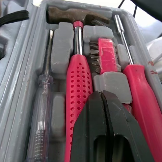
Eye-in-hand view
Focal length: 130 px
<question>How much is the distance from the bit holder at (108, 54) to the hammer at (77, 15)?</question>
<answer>About 2.5 inches, straight-line.</answer>
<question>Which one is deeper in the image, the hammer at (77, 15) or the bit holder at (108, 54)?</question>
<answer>The hammer.</answer>
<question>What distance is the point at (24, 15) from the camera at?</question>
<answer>5.2 inches, roughly.</answer>
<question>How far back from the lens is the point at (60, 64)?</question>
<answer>It's about 4.4 inches away.</answer>
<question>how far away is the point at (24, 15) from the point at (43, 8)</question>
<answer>Just about 1.0 inches.</answer>
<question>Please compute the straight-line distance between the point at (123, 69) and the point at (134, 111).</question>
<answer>approx 1.7 inches</answer>
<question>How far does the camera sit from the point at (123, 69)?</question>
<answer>Estimated at 5.0 inches.</answer>
